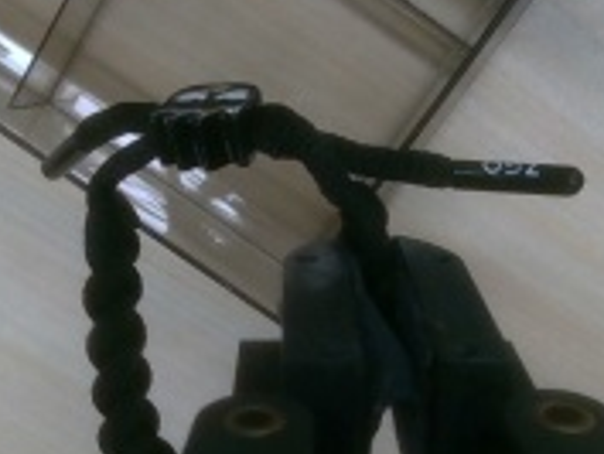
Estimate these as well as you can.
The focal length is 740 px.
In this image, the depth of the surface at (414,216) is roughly 173 mm.
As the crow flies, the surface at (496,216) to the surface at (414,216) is 19 mm.
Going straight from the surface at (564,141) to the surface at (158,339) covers 107 mm.
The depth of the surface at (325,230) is 175 mm.
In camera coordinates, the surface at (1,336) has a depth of 188 mm.
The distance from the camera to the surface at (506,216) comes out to 171 mm.
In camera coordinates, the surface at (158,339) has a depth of 184 mm.
